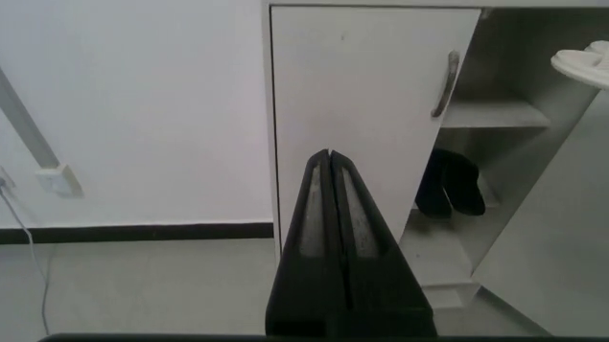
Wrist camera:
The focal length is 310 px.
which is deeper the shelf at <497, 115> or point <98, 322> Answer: Point <98, 322>.
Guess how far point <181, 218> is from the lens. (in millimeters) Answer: 878 mm.
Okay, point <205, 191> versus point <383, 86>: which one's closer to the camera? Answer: Point <383, 86>.
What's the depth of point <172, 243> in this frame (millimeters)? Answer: 913 mm.
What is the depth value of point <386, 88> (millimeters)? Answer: 384 mm.
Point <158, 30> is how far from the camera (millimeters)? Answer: 566 mm.
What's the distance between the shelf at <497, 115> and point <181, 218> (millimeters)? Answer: 791 mm.
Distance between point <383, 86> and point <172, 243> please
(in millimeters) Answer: 786 mm.
